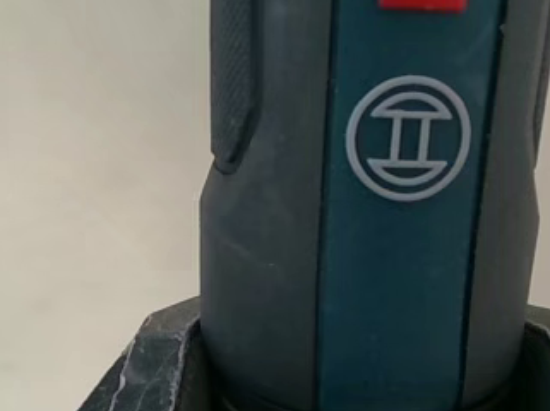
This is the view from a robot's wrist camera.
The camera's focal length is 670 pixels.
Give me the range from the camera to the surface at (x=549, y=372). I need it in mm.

73 mm

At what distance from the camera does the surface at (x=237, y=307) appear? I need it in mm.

71 mm

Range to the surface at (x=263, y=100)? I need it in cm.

6.4 cm

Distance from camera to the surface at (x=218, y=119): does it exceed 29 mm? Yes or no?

Yes

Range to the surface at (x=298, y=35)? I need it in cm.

6.2 cm

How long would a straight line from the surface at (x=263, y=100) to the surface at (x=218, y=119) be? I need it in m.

0.007 m

